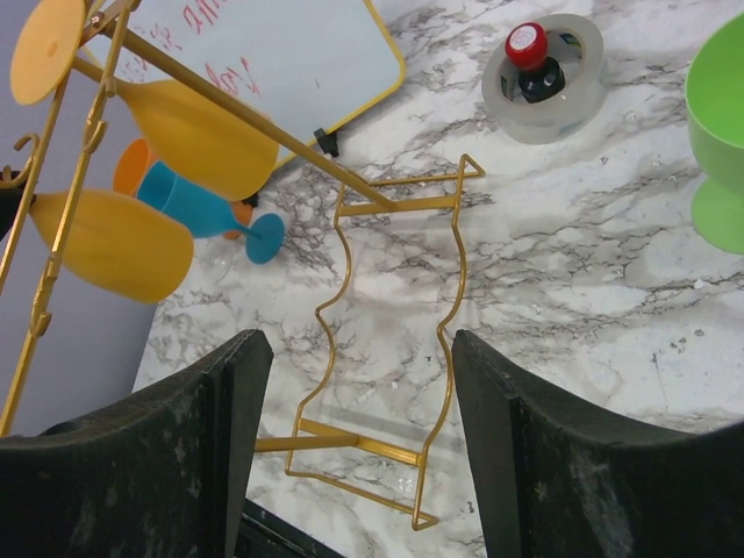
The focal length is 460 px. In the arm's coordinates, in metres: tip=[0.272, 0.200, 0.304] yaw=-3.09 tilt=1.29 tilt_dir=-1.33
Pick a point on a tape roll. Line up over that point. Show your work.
Tape roll: pixel (546, 121)
Spot straight below the gripper: (564, 407)
Gap right in the image ≈ 0.032 m (measured parallel to the ground, though from here the point appears left of the landing spot)
Gap up in the image ≈ 0.247 m
Image right, in the arm's axes = (cos(yaw), sin(yaw)) = (cos(-3.09), sin(-3.09)) = (-0.999, -0.052)
Image up, in the arm's axes = (-sin(yaw), cos(yaw)) = (0.052, -0.999)
Move = gap right × image right + gap up × image up = 0.032 × (-0.999, -0.052) + 0.247 × (0.052, -0.999) = (-0.019, -0.248) m
Goal = tip + move = (0.272, 0.200) + (-0.019, -0.248) = (0.253, -0.048) m
Distance to move = √((-0.019)² + (-0.248)²) = 0.249 m
Lined up already (within 0.02 m)? 0.249 ≥ 0.02, so no
